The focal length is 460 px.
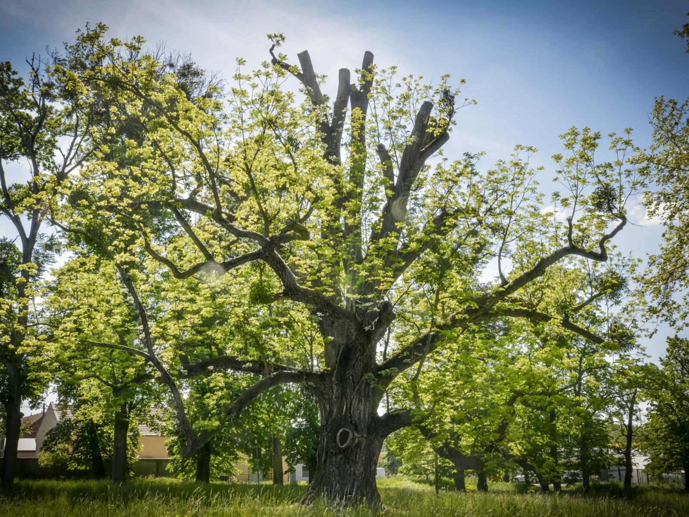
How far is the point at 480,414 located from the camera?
17107mm

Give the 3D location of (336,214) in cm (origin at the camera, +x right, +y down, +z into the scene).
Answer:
(-21, -113, 1171)

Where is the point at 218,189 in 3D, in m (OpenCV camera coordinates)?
(-3.61, -1.98, 13.13)

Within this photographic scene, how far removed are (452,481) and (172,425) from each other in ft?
70.8

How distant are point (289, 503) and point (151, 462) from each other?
35192 mm

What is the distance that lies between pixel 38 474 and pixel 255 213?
29424 millimetres

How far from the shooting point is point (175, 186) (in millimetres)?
10542

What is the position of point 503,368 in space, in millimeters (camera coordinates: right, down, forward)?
(4522, 3130, 13144)

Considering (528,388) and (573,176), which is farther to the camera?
(528,388)

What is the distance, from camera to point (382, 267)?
11.8m

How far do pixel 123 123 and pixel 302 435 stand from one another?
704 inches

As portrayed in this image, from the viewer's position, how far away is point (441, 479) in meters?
31.0

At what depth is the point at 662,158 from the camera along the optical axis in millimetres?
14670

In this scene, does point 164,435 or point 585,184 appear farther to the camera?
point 164,435

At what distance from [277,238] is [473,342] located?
6.73 m

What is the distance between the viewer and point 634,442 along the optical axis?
26672 millimetres

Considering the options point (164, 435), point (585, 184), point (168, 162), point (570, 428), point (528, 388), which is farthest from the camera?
point (164, 435)

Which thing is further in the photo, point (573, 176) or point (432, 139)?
point (432, 139)

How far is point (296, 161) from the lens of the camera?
10.4m

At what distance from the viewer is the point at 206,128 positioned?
30.0ft

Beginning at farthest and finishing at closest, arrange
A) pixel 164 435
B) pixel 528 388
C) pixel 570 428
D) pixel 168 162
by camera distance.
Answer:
pixel 164 435, pixel 570 428, pixel 528 388, pixel 168 162

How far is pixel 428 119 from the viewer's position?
14227 millimetres

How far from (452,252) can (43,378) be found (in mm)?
15835
